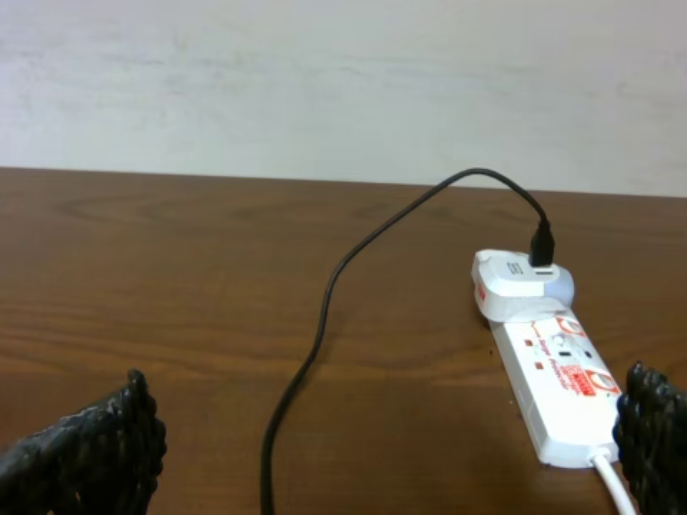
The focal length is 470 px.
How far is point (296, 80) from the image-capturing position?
0.552m

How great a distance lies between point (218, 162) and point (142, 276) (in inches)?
9.00

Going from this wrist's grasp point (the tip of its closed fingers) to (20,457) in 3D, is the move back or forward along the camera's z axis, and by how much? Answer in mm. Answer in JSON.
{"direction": "back", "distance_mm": 23}

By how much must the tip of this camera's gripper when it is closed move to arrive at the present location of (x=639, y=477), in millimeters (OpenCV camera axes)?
(46, 6, -15)

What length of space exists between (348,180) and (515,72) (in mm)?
244

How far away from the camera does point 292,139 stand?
1.932 feet

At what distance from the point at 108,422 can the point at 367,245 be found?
37.2 centimetres

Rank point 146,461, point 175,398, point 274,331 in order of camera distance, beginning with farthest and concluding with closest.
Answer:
point 274,331 > point 175,398 > point 146,461

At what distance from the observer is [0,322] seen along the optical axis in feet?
1.223

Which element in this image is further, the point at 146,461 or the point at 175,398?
the point at 175,398

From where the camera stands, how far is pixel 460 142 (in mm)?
581

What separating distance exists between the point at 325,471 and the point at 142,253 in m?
0.293

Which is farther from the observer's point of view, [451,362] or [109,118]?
[109,118]

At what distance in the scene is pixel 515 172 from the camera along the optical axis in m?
0.597

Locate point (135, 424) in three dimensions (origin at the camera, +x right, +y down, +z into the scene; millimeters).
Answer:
(-39, 32, 91)

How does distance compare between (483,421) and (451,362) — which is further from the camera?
(451,362)

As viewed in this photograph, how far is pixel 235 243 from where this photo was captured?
47.3 centimetres

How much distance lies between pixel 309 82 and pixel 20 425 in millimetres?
431

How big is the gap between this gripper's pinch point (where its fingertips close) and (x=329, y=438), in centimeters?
19.9

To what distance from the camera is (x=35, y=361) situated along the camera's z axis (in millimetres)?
336

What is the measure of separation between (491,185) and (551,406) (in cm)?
39.4

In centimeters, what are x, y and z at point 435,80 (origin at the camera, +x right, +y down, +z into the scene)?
(11.1, -21.1, 54.4)

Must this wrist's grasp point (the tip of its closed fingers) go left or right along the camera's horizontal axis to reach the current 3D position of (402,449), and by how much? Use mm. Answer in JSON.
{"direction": "right", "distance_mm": 28}

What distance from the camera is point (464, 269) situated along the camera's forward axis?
43.5 centimetres

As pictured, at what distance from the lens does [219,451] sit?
10.74 inches

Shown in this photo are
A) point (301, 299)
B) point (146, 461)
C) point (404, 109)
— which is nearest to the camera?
point (146, 461)

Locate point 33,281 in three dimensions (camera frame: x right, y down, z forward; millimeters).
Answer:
(-265, 20, 419)
